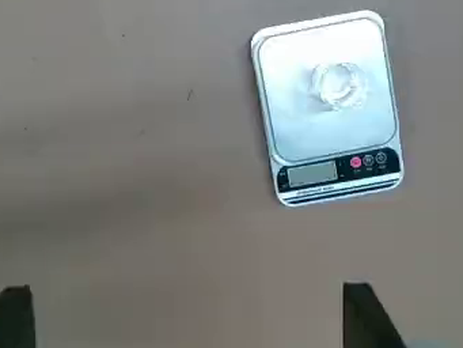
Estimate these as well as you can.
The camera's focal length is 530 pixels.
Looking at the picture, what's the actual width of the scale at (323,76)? 14.2 cm.
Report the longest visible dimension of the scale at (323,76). 20.1 cm.
